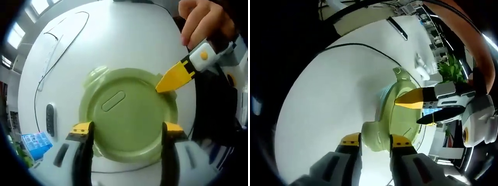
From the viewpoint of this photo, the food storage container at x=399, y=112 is 5.9 in away.
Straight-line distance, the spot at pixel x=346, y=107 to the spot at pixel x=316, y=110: 2.3 in.
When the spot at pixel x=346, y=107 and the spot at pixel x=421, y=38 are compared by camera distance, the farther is the spot at pixel x=421, y=38.
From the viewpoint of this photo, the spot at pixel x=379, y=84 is 8.4 in away.
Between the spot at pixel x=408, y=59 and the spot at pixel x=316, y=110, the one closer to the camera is the spot at pixel x=316, y=110.
